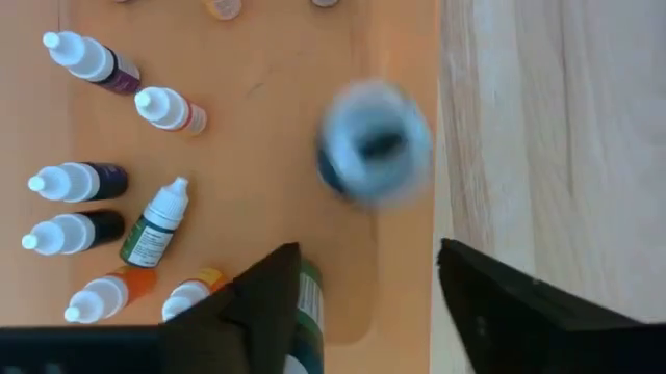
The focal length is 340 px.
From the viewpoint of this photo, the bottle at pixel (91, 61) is 14.0 cm away.
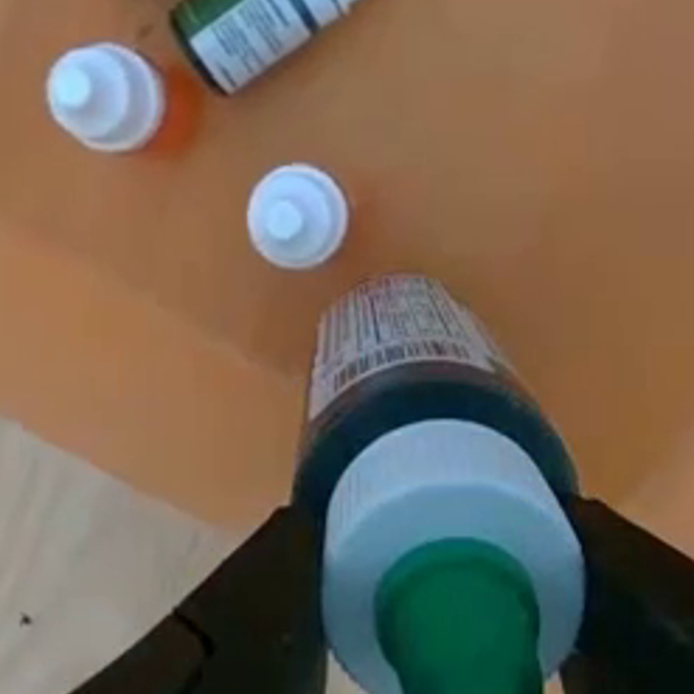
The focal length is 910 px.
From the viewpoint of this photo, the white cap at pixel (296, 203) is 15.0 cm away.
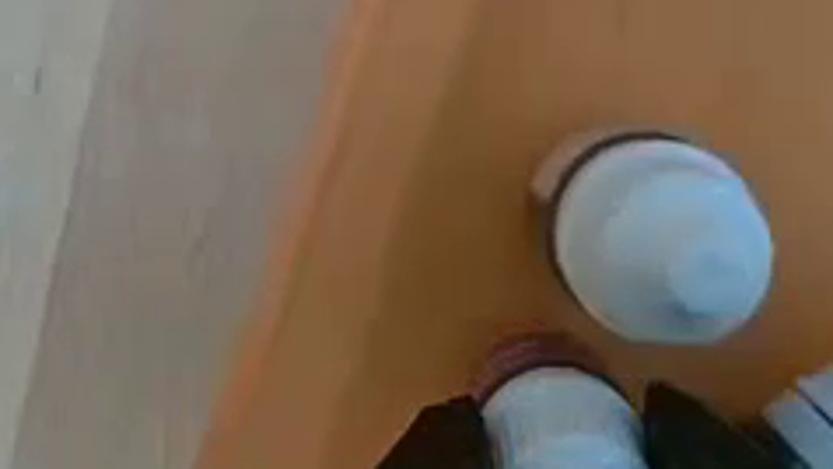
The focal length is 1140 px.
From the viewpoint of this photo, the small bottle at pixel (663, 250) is 9.8 cm away.
